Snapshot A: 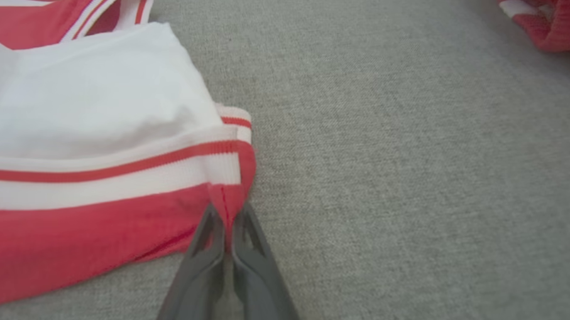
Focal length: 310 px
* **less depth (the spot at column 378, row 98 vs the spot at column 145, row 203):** The spot at column 145, row 203
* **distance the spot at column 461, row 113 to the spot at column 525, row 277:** 7.1 centimetres
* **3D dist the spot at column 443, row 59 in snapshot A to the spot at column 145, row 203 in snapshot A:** 15.7 centimetres
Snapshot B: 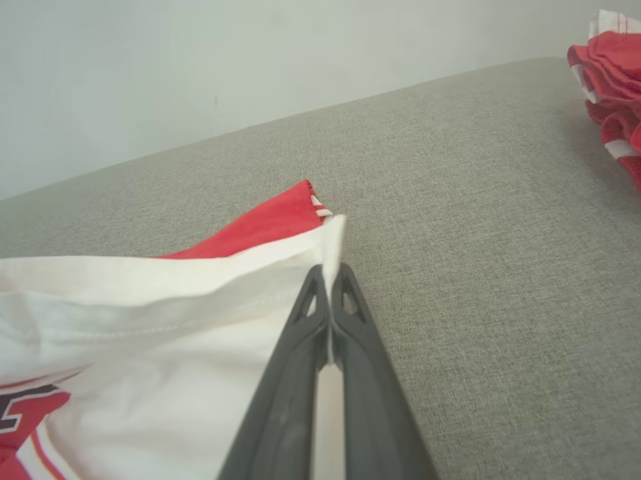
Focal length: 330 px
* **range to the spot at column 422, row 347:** 13.7 centimetres
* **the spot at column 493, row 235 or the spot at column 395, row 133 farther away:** The spot at column 395, row 133
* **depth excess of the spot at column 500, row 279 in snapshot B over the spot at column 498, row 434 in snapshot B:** 4.3 centimetres
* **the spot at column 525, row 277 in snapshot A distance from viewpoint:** 9.7 centimetres
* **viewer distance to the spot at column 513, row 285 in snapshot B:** 14.8 centimetres
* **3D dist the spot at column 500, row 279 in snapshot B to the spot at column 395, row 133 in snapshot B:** 16.9 centimetres
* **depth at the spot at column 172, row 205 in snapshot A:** 10.1 centimetres
